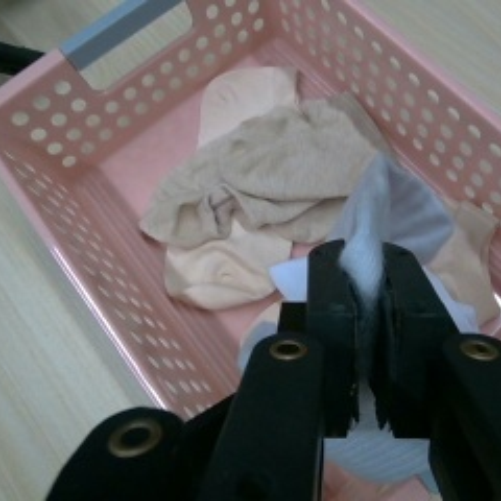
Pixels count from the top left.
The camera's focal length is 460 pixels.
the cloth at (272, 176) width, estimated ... 8 centimetres.
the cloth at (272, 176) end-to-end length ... 15 centimetres.
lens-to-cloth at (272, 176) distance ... 29 centimetres.
